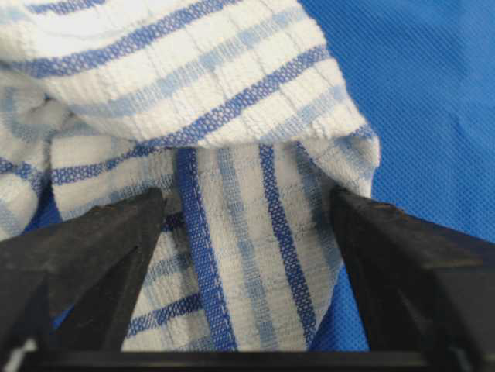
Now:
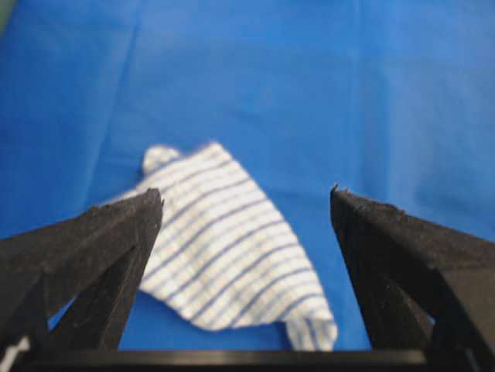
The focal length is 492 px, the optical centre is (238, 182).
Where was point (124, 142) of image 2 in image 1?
out of view
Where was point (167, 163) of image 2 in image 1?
out of view
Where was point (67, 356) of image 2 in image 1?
on the gripper
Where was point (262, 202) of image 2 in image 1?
out of view
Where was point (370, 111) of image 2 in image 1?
out of view
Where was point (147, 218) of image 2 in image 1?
on the gripper
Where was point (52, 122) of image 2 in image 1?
out of view
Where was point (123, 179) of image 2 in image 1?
out of view
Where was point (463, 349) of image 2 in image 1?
on the gripper
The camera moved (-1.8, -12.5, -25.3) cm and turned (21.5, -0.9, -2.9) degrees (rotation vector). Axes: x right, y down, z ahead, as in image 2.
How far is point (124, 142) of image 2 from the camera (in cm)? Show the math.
In image 1: out of view, so can't triangulate
Depth by eye ≈ 53.0 cm
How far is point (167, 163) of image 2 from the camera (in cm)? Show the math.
In image 1: out of view, so can't triangulate
Depth by eye ≈ 50.5 cm
